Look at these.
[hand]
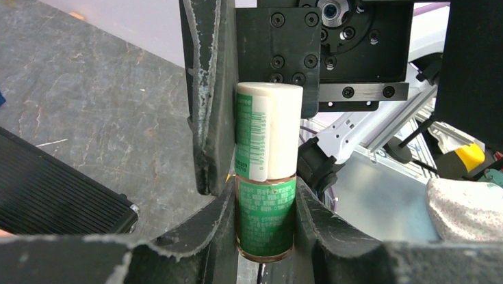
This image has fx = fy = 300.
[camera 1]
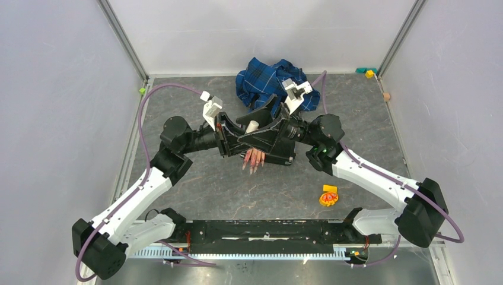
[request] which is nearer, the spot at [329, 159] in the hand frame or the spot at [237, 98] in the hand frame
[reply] the spot at [237, 98] in the hand frame
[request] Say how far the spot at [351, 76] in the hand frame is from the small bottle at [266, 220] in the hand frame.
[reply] 0.089 meters
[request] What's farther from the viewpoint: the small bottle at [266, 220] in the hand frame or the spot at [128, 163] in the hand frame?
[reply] the spot at [128, 163] in the hand frame
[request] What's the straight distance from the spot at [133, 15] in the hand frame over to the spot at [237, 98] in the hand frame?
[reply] 0.773 meters
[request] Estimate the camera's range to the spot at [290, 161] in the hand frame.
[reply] 0.103 meters
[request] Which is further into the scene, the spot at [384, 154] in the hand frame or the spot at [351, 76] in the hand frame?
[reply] the spot at [384, 154] in the hand frame
